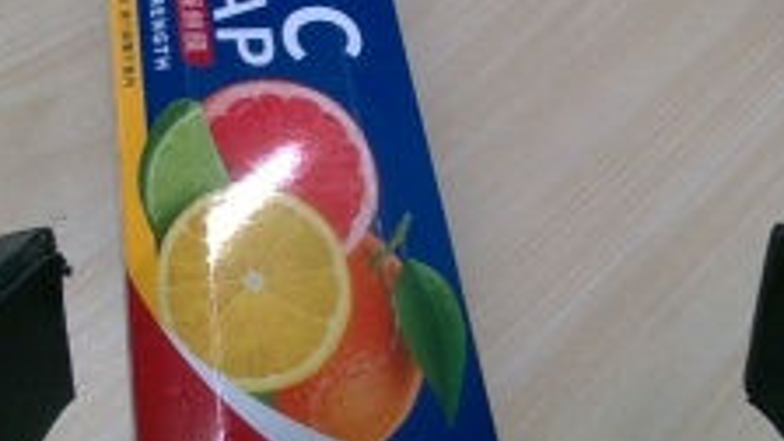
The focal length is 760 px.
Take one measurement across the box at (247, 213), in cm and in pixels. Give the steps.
Real size ≈ 5.0 cm
Endpoints: (124, 223), (438, 200)
Size in pixels = √((438 − 124)² + (223 − 200)²) = 315 px
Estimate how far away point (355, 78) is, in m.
0.13
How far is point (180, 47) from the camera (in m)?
0.13
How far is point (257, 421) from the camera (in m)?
0.11
